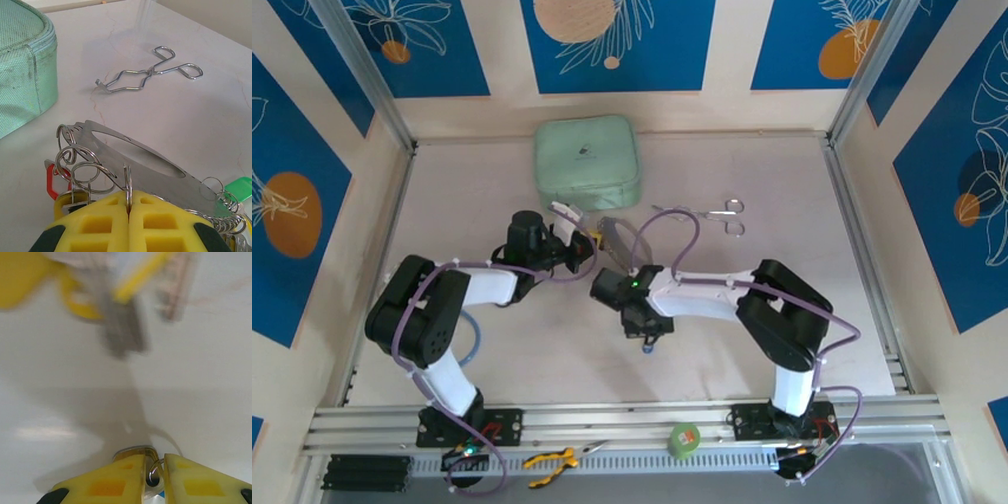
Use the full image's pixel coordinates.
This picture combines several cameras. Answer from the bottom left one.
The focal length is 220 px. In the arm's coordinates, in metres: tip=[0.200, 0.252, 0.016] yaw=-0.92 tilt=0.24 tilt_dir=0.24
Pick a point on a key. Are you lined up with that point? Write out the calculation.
Key: at (152, 474)
Going straight down, the gripper lands at: (155, 465)
Error right in the picture ≈ -0.001 m
Error up in the picture ≈ -0.003 m
Picture right, in the arm's axes = (cos(yaw), sin(yaw)) = (cos(-0.92), sin(-0.92)) = (0.606, -0.796)
Picture up, in the arm's axes = (-sin(yaw), cos(yaw)) = (0.796, 0.606)
Move = error right × picture right + error up × picture up = -0.001 × (0.606, -0.796) + (-0.003) × (0.796, 0.606) = (-0.003, -0.001) m
Goal = tip + move = (0.200, 0.252) + (-0.003, -0.001) = (0.197, 0.251) m
Length of the move = √((-0.003)² + (-0.001)²) = 0.003 m
Lined up (within 0.02 m)? 0.003 < 0.02, so yes
